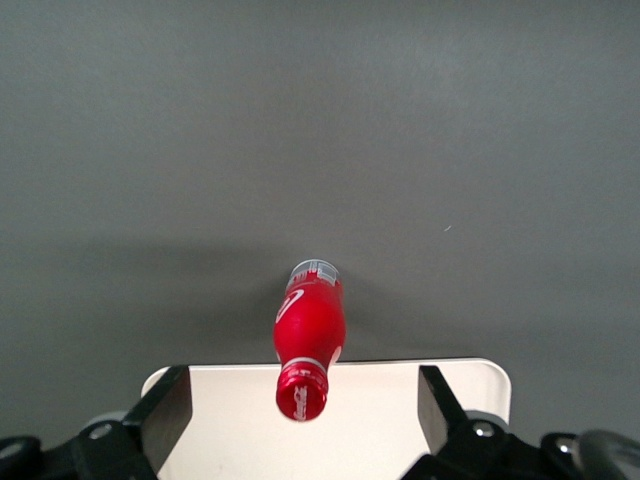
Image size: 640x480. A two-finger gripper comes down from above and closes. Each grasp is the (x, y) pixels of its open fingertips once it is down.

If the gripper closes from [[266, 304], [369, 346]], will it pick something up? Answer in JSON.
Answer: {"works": false, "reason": "slips"}

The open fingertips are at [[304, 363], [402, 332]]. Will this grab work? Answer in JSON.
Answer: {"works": false, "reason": "finger_hits_object"}

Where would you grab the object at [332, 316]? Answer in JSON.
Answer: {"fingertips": [[254, 340], [360, 372]]}

